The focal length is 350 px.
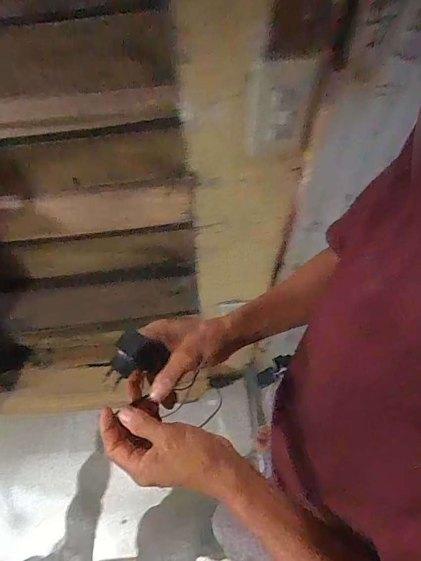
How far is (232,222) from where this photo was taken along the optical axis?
594mm

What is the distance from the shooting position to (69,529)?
124.3cm

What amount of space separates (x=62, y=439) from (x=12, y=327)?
51.1 centimetres

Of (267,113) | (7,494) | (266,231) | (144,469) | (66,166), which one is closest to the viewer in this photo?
(144,469)

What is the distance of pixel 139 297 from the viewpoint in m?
1.27

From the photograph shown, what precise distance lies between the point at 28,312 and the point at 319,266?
1049mm

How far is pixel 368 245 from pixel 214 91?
24.4 centimetres

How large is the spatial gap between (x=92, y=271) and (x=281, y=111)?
905 millimetres

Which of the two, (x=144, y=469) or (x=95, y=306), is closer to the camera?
(x=144, y=469)

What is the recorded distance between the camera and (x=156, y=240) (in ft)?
3.81

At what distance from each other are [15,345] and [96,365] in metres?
0.27

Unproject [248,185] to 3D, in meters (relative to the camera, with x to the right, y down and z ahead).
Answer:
(0.055, -0.139, 0.513)

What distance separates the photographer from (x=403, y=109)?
1.253 ft

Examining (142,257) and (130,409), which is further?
(142,257)

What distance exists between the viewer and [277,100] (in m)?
0.39

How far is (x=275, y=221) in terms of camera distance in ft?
1.96

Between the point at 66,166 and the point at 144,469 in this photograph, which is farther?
the point at 66,166

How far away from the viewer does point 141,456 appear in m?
0.35

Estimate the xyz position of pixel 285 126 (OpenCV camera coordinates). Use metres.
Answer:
(0.089, -0.184, 0.421)

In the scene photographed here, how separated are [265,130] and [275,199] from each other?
0.14 meters

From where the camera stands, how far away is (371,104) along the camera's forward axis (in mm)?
390

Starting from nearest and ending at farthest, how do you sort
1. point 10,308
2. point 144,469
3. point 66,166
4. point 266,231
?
point 144,469 < point 266,231 < point 66,166 < point 10,308

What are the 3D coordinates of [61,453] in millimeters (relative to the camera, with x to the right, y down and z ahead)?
(-568, 660, 1340)
